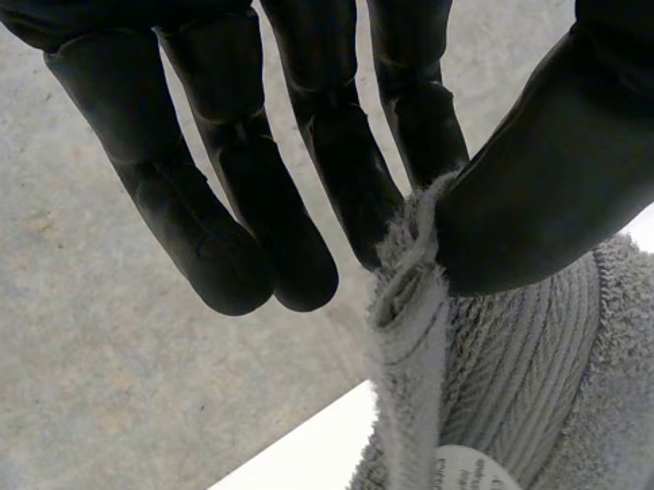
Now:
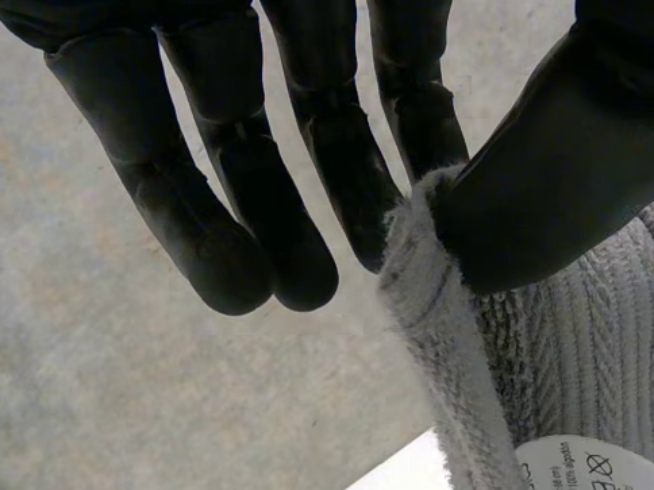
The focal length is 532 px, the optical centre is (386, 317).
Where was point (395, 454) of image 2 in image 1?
[283, 437]
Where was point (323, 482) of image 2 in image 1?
[211, 465]
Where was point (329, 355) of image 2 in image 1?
[218, 341]
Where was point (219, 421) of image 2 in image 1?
[103, 406]
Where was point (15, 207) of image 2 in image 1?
out of view
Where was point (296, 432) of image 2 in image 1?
[184, 416]
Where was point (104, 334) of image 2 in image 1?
out of view
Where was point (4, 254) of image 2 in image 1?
out of view
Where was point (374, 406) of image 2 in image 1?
[264, 391]
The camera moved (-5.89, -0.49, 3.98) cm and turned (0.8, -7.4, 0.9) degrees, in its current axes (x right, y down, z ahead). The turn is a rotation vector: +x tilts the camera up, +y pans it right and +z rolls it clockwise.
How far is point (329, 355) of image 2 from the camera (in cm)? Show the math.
Match in image 1: (218, 341)
Lens distortion: small
With the camera's turn undone = (218, 341) rotated by (-0.8, 7.4, -0.9) degrees = (291, 350)
Disparity in x = 291 - 329 = -38 px
Pixels from centre = 291 - 386 = -95 px
Depth = (focal length * move right - pixels from centre * move ahead) / disparity = (532 * (-5.89) - (-95) * 3.98) / (-38) = (-3133.48 - (-378.1)) / (-38) = -2755.38 / (-38) = 72.5 cm
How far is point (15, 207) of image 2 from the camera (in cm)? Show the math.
Match in image 1: out of view, so can't triangulate
Depth: about 62.6 cm
